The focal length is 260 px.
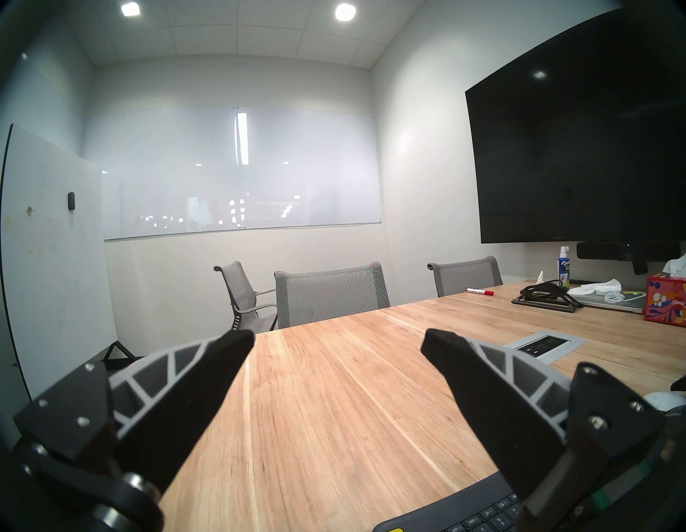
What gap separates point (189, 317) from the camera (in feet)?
7.713

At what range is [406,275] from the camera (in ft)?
8.621

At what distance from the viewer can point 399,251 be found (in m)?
2.696

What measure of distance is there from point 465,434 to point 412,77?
2672 mm

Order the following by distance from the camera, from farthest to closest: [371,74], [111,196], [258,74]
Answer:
[371,74] > [258,74] > [111,196]

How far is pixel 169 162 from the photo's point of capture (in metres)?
2.241

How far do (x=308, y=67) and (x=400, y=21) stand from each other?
1069mm

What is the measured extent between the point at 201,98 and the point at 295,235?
1643 mm

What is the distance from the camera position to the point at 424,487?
0.773ft

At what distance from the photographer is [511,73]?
1.150 metres

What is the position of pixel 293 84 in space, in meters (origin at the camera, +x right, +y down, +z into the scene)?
(-0.504, -1.890, 2.570)

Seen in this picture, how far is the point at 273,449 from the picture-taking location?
310 millimetres

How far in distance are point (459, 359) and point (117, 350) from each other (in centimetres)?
302.9

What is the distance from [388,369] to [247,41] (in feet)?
10.039

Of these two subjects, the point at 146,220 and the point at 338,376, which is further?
the point at 146,220

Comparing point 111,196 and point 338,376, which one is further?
point 111,196

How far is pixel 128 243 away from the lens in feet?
7.072

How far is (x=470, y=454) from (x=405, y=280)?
7.939ft

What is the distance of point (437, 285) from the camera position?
120.2 cm

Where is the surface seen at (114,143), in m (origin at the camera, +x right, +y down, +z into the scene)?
(-2.145, -1.144, 2.056)

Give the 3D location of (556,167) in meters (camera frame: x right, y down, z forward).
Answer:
(0.992, -0.445, 1.047)

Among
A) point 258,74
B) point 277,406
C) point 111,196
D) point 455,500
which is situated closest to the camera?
point 455,500
